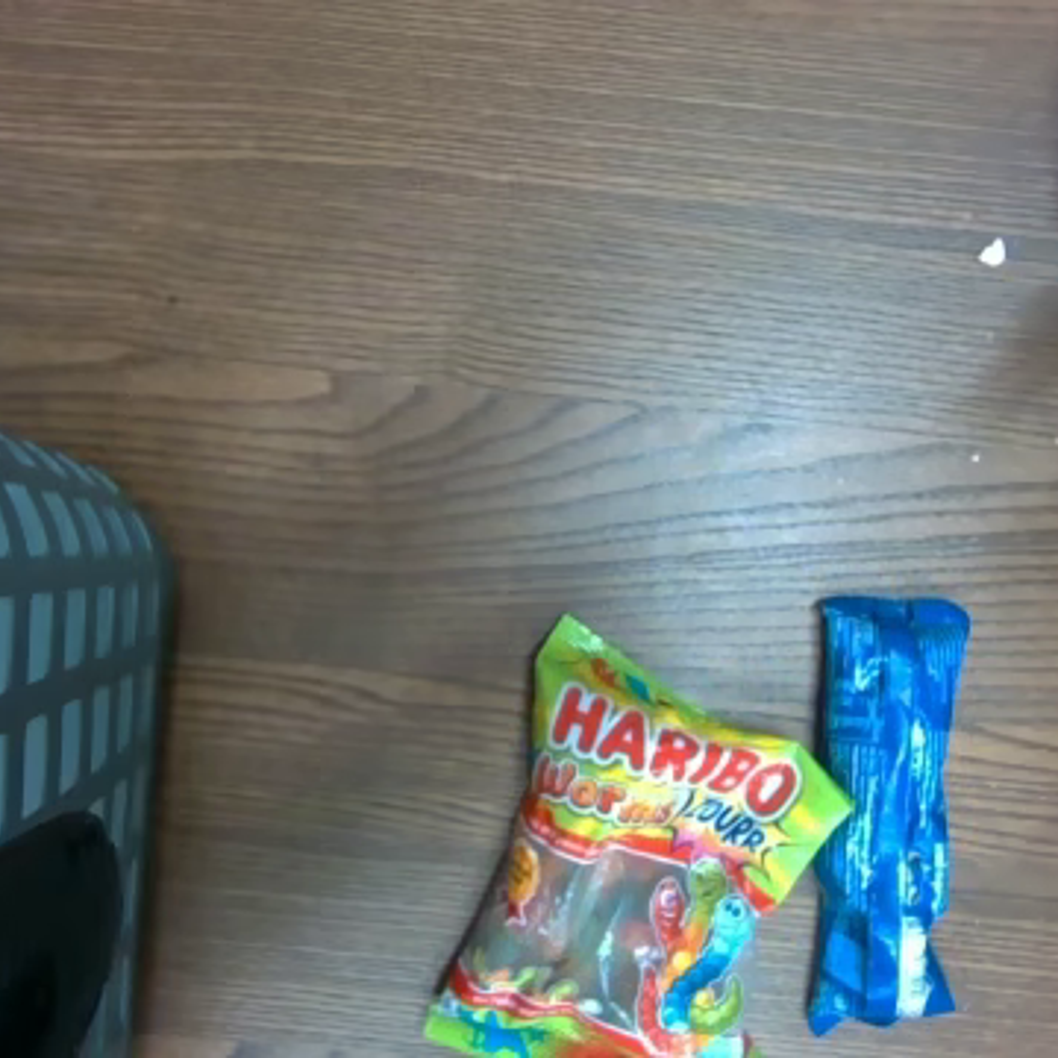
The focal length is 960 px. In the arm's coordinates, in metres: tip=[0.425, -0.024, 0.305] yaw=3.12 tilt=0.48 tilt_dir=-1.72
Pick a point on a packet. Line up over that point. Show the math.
Packet: at (683, 809)
Spot straight below the gripper: (556, 626)
Error right in the picture ≈ 0.050 m
Error up in the picture ≈ -0.069 m
Picture right, in the arm's axes = (cos(yaw), sin(yaw)) = (cos(3.12), sin(3.12)) = (-1.000, 0.022)
Picture up, in the arm's axes = (-sin(yaw), cos(yaw)) = (-0.022, -1.000)
Move = error right · picture right + error up · picture up = 0.050 · (-1.000, 0.022) + (-0.069) · (-0.022, -1.000) = (-0.048, 0.070) m
Goal = tip + move = (0.425, -0.024) + (-0.048, 0.070) = (0.377, 0.046) m
Distance to move = √((-0.048)² + 0.070²) = 0.085 m
Already lined up (within 0.02 m)? 0.085 ≥ 0.02, so no
